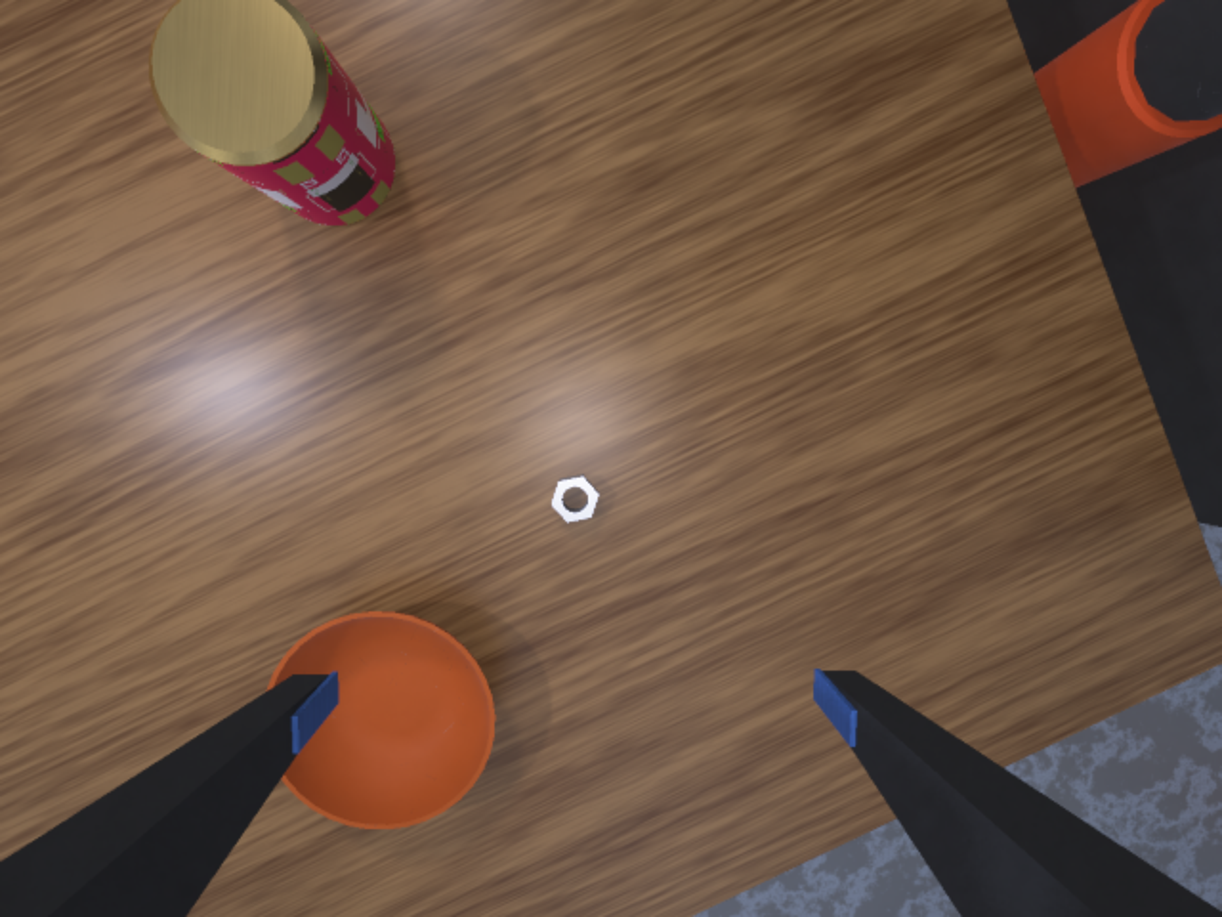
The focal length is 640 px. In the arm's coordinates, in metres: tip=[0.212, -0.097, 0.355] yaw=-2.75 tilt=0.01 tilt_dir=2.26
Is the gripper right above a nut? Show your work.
Nut: pixel (566, 509)
Spot straight below the gripper: (580, 485)
Error right in the picture ≈ -0.008 m
Error up in the picture ≈ -0.015 m
Picture right, in the arm's axes = (cos(yaw), sin(yaw)) = (cos(-2.75), sin(-2.75)) = (-0.924, -0.382)
Picture up, in the arm's axes = (-sin(yaw), cos(yaw)) = (0.382, -0.924)
Move = error right × picture right + error up × picture up = -0.008 × (-0.924, -0.382) + (-0.015) × (0.382, -0.924) = (0.002, 0.017) m
New position = tip + move = (0.212, -0.097) + (0.002, 0.017) = (0.214, -0.080) m
Distance to move = √(0.002² + 0.017²) = 0.017 m
Lined up (within 0.02 m)? 0.017 < 0.02, so yes
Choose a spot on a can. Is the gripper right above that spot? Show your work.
Can: pixel (272, 106)
Spot straight below the gripper: (580, 485)
Error right in the picture ≈ -0.131 m
Error up in the picture ≈ 0.174 m
Picture right, in the arm's axes = (cos(yaw), sin(yaw)) = (cos(-2.75), sin(-2.75)) = (-0.924, -0.382)
Picture up, in the arm's axes = (-sin(yaw), cos(yaw)) = (0.382, -0.924)
Move = error right × picture right + error up × picture up = -0.131 × (-0.924, -0.382) + 0.174 × (0.382, -0.924) = (0.188, -0.111) m
New position = tip + move = (0.212, -0.097) + (0.188, -0.111) = (0.400, -0.208) m
Distance to move = √(0.188² + (-0.111)²) = 0.218 m
Lined up (within 0.02 m)? 0.218 ≥ 0.02, so no
